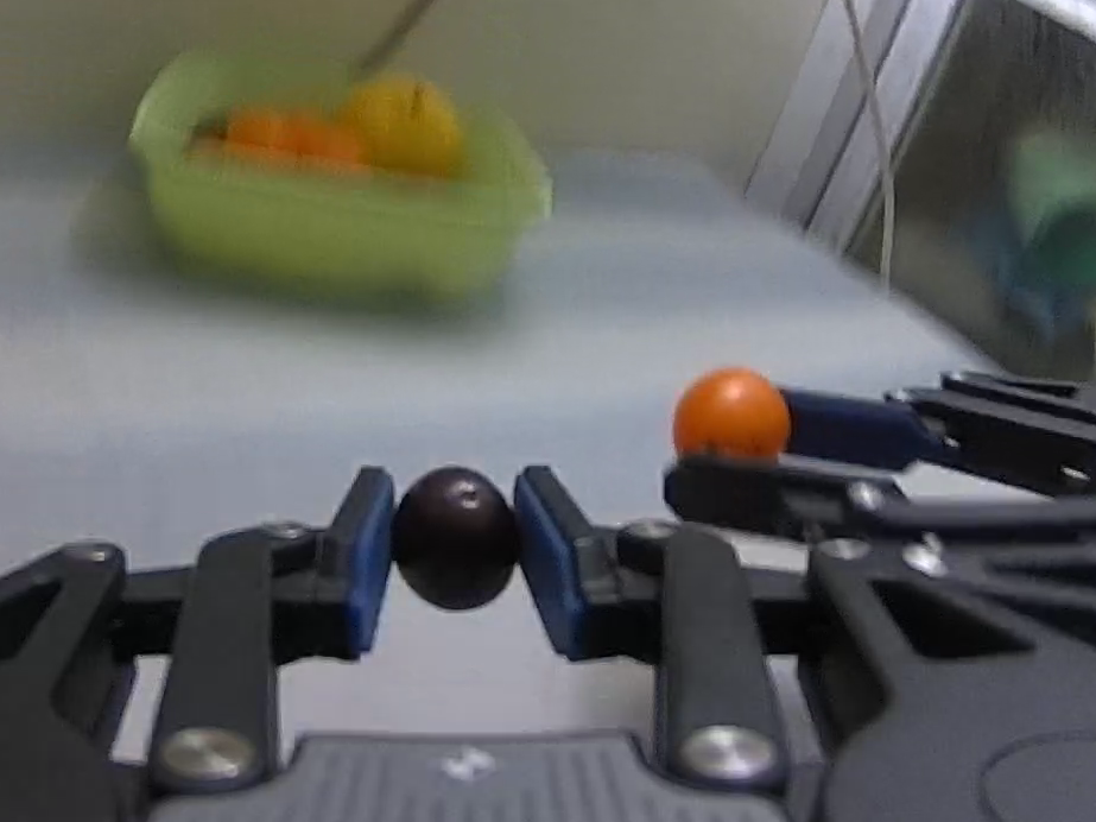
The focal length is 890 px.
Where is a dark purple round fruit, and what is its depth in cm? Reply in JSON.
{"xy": [456, 543], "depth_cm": 14.1}
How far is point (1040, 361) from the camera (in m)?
0.59
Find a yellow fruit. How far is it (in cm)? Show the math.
Location: (403, 119)
Opposite edges: (341, 113), (464, 134)
Size in the image = √((464 − 341)² + (134 − 113)²) = 125 px
Actual size ≈ 6.2 cm
Depth = focal length × actual size / size in the image = 890 × 6.2 / 125 = 44.1 cm
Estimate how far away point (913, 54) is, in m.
0.65
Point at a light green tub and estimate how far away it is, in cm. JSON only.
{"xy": [304, 232], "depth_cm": 33.6}
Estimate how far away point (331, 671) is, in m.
0.20
